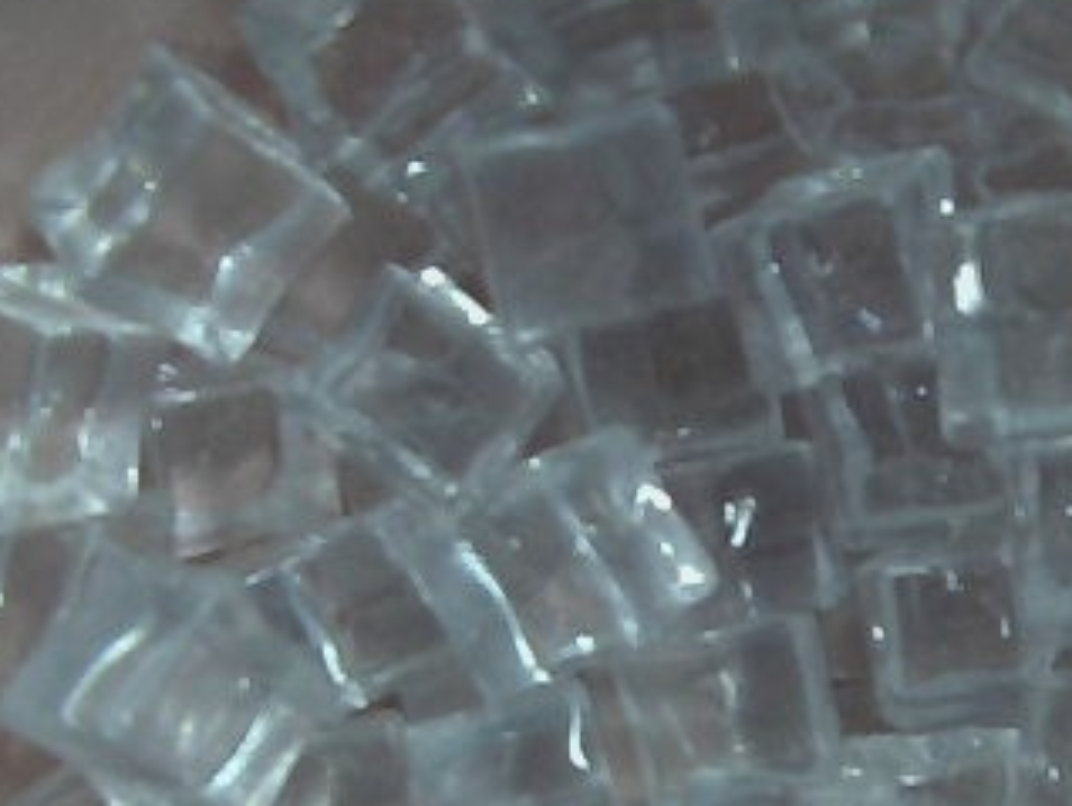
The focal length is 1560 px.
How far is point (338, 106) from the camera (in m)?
0.168
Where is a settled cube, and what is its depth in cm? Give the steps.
Position in the image: (180, 217)
Edge pixels: (110, 308), (254, 112)
Span in the image = √((254 − 110)² + (308 − 112)²) = 243 px
True span ≈ 2.6 cm
Depth = focal length × true span ÷ span in the image = 1560 × 2.6 ÷ 243 = 16.7 cm
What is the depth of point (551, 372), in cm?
17.3
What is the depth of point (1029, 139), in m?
0.166
